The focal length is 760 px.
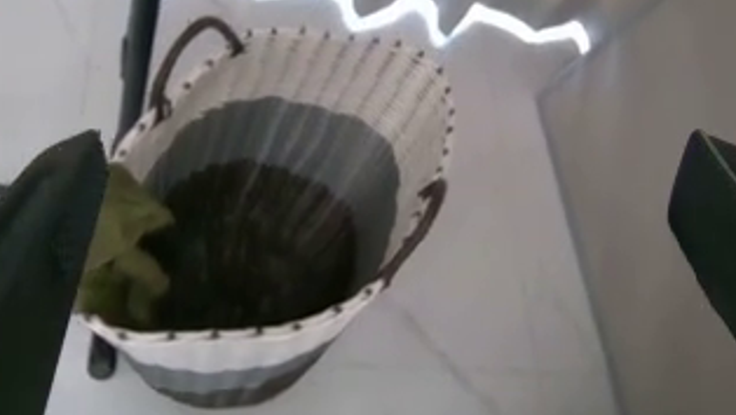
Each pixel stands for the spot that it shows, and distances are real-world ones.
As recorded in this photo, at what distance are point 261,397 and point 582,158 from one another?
804mm

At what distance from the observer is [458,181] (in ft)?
4.82

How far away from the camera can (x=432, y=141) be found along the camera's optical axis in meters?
0.96

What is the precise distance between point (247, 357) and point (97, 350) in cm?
40.4

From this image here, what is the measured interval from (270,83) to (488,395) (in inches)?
25.65

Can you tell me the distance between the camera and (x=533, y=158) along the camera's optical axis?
61.63 inches

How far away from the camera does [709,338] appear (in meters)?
1.22

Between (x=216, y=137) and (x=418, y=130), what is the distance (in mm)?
282

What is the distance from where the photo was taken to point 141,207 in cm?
72.2

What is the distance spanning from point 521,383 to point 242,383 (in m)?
0.57

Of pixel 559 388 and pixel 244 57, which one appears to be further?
pixel 559 388

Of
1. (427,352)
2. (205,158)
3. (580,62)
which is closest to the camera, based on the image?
(205,158)

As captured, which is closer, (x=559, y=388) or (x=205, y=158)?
(x=205, y=158)

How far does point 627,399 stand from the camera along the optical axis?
1345mm

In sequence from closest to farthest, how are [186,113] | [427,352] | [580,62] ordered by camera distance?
[186,113], [427,352], [580,62]

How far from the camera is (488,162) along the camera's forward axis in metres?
1.51

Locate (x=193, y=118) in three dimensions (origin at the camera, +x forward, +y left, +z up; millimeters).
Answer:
(931, 218, 111)

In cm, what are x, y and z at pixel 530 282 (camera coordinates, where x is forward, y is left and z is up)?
(142.1, -29.8, -13.7)

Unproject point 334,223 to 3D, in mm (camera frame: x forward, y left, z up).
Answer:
(1191, 55, -24)

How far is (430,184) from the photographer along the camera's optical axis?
853 millimetres

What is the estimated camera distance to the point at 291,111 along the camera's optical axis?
1.05 metres

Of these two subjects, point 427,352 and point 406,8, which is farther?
point 406,8

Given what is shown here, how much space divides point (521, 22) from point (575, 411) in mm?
842
